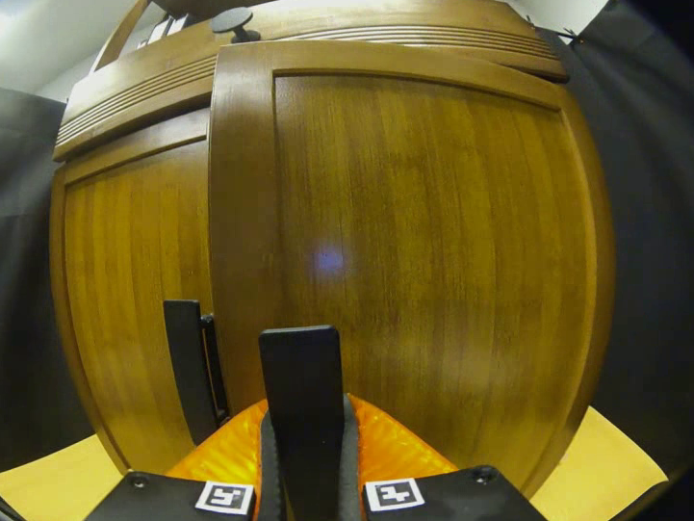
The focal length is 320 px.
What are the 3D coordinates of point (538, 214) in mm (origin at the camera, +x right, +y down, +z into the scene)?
(127, -34, 172)

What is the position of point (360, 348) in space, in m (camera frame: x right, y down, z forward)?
(0.008, 0.053, 0.158)

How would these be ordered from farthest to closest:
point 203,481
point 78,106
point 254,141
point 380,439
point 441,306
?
1. point 78,106
2. point 441,306
3. point 254,141
4. point 380,439
5. point 203,481

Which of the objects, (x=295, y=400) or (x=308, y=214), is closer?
(x=295, y=400)

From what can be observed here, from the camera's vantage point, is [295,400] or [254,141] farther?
[254,141]

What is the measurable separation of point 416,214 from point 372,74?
0.316 feet

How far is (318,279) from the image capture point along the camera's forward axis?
0.15 metres

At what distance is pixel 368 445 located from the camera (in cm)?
9.4

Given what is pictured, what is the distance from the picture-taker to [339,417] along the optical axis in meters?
0.11

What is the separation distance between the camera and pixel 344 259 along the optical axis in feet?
0.50

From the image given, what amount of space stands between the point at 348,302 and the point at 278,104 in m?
0.12

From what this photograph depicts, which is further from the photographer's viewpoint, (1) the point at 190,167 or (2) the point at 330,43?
(1) the point at 190,167

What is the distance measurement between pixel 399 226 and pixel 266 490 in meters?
0.14

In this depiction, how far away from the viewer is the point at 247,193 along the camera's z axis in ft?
0.46

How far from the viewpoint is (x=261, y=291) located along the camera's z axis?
143 millimetres

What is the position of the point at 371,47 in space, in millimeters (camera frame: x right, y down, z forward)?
(20, -147, 145)

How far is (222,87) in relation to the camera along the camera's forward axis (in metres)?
0.13

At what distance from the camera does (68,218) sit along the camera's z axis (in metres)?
0.22

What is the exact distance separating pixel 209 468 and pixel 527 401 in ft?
0.72

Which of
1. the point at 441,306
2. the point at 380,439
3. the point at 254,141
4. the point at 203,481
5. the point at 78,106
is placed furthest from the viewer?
the point at 78,106

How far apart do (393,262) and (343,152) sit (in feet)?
0.23

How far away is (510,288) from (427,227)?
7.1 cm

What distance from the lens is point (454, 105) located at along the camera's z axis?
0.16 m
